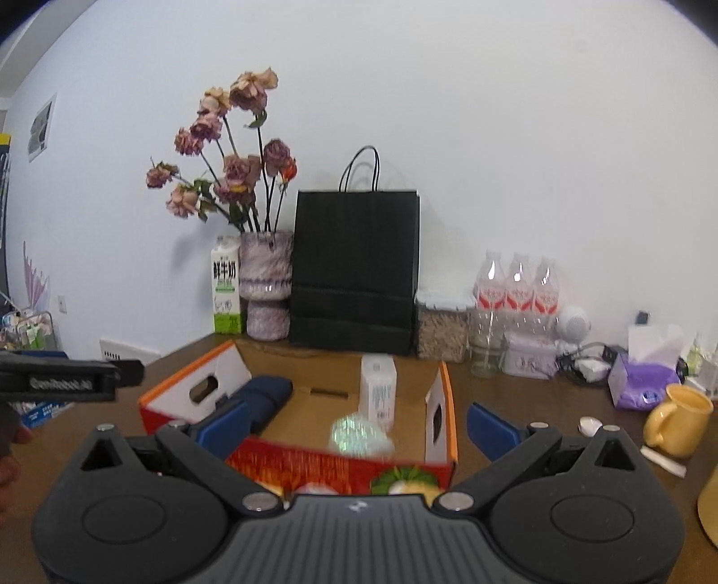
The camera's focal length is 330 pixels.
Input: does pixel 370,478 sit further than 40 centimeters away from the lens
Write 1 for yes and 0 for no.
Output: 0
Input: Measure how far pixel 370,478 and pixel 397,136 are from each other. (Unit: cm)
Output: 69.1 centimeters
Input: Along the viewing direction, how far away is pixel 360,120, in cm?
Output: 67.8 centimeters
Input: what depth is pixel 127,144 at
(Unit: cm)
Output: 85.2 centimeters
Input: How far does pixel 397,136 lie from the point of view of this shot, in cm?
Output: 66.9 centimeters
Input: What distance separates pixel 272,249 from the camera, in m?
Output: 0.688 meters
